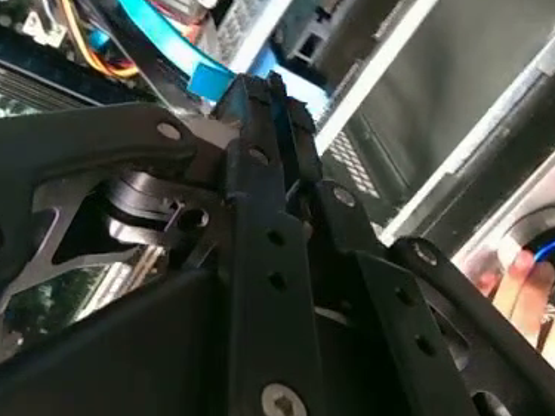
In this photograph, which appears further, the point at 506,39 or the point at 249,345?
the point at 506,39

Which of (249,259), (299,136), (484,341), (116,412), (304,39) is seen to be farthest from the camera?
(304,39)

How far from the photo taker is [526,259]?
458mm

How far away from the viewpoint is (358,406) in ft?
0.263

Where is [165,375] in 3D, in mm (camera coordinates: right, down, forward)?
(-13, 20, 71)

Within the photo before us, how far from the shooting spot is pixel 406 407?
0.077 m

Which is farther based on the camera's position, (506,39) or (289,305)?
(506,39)

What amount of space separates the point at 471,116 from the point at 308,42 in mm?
90

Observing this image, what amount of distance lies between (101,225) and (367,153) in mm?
205

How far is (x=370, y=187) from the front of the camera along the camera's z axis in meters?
0.265

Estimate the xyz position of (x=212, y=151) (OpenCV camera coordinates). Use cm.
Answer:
(-1.3, -1.1, 11.6)

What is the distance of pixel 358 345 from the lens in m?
0.090

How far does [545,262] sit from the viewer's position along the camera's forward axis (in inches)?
17.79

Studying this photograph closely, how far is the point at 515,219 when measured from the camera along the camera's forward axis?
47.4 centimetres

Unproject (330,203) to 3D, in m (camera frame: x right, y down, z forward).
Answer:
(0.011, -0.001, 0.121)

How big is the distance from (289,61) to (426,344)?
12.4cm

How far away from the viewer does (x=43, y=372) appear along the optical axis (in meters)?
0.063

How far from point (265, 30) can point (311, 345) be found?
0.450ft

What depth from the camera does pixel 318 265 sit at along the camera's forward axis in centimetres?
11.3

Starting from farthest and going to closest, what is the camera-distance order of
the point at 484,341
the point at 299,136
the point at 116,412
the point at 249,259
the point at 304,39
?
the point at 304,39
the point at 299,136
the point at 484,341
the point at 249,259
the point at 116,412

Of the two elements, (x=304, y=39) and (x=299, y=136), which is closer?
(x=299, y=136)

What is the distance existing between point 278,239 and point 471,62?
7.55 inches

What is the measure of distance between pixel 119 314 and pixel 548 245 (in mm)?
439
